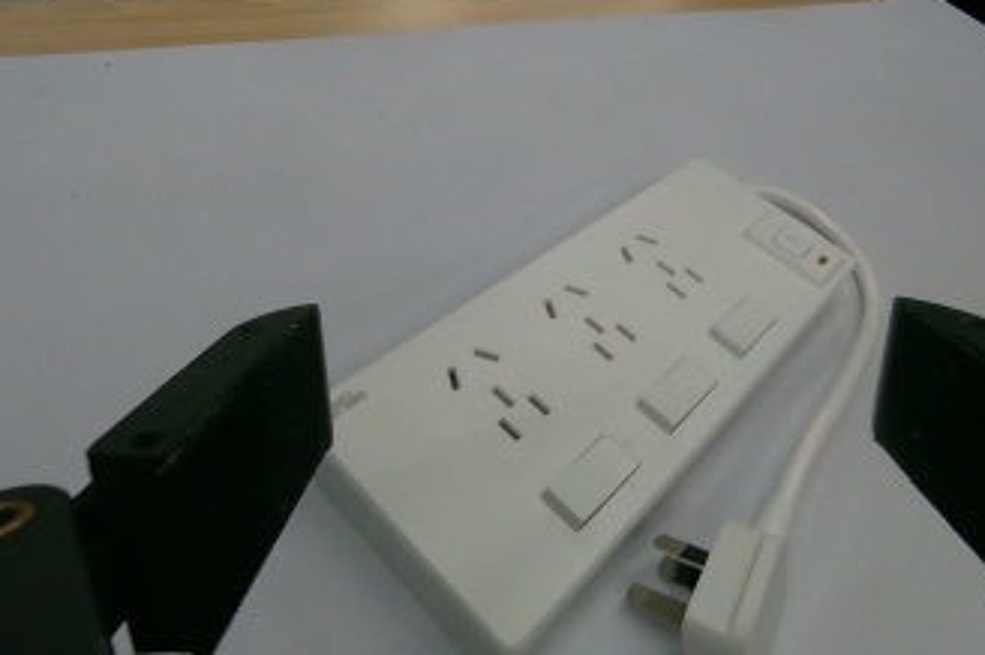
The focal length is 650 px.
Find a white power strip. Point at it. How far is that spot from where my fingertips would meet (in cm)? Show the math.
Where the fingertips would meet: pixel (594, 332), depth ≈ 11.2 cm
White power strip: pixel (524, 425), depth ≈ 18.8 cm
Ahead = object depth - fingertip depth = 18.8 - 11.2 = 7.6 cm
Right of the fingertips ≈ -1.3 cm
Down from the fingertips ≈ 3.1 cm
Total distance = sqrt(ahead^2 + right^2 + down^2) = sqrt(7.6^2 + (-1.3)^2 + 3.1^2) = 8.3 cm
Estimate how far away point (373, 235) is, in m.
0.262
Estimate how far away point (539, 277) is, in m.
0.229
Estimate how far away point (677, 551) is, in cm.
18.1
